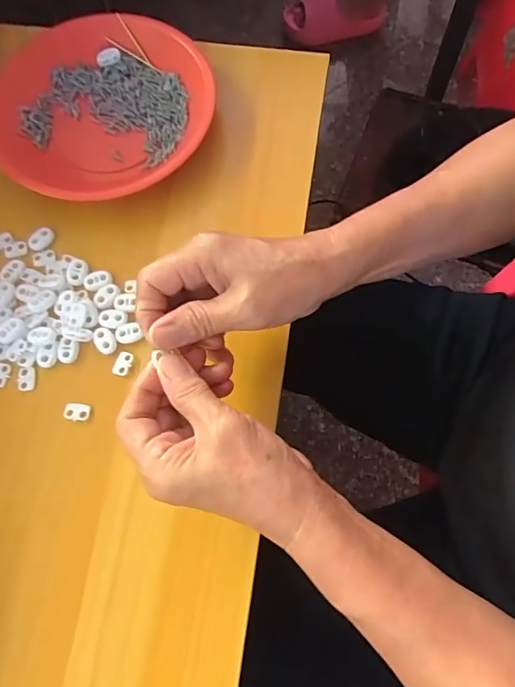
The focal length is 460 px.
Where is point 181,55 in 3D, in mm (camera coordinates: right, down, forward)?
(-67, -263, 437)

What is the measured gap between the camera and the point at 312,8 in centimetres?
110.4

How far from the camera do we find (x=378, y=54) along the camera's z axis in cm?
109.0

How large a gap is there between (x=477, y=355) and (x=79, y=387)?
0.346 m

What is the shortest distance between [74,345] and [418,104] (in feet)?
1.871

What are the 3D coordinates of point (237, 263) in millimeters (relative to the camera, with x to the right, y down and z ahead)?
(-11, -47, 277)

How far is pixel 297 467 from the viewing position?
0.256 meters

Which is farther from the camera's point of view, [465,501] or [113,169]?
[113,169]

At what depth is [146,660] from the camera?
0.311m

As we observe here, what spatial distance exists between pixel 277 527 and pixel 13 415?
0.230 metres

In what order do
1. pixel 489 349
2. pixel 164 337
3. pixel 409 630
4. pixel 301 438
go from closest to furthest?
1. pixel 409 630
2. pixel 164 337
3. pixel 489 349
4. pixel 301 438

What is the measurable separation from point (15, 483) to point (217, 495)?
187 mm

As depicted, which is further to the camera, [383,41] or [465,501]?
[383,41]

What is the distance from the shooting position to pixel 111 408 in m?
0.362

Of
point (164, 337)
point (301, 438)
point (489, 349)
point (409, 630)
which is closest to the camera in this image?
point (409, 630)

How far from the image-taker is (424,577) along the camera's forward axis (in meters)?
0.256

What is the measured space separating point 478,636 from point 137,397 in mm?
230

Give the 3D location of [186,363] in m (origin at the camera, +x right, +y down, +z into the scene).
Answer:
(-0.043, 0.013, 0.289)

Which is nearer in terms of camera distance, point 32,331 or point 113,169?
point 32,331

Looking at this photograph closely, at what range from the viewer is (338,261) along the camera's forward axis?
0.285m

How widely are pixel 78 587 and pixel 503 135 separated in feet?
1.434

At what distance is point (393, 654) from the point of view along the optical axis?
24.0cm

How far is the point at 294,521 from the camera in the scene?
24.5 cm
